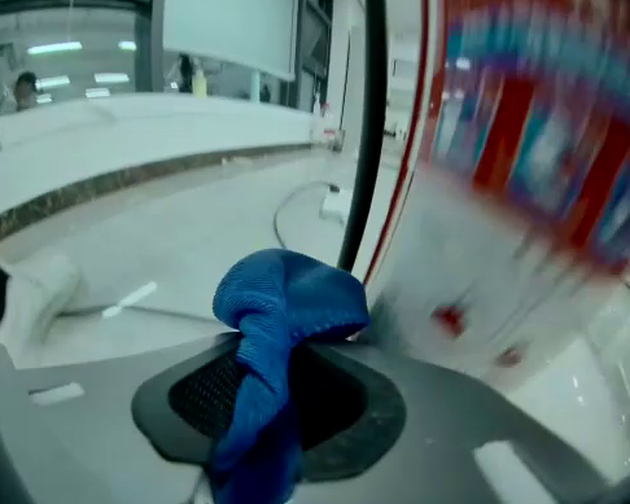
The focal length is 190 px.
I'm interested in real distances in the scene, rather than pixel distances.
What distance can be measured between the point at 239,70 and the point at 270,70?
42.8 cm

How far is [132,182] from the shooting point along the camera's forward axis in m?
0.578

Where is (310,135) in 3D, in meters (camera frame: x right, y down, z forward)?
(-0.011, -1.237, 1.903)

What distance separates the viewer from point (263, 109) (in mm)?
1156

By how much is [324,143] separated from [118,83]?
182.9 centimetres

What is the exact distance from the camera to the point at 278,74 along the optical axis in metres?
1.511

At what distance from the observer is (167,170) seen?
0.717 m

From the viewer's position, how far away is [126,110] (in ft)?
1.428

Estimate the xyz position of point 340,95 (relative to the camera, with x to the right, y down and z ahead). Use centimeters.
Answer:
(44.7, -218.9, 234.2)

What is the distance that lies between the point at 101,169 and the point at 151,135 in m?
0.264

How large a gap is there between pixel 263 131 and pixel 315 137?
83.9 cm

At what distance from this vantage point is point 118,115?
0.416m

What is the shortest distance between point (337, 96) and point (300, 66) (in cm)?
85.8

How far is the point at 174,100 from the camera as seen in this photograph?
23.78 inches

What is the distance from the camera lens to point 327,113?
1.769 metres

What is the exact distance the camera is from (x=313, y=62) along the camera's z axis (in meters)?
1.853

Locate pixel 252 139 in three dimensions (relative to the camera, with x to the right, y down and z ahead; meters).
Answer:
(-0.406, -0.775, 1.169)
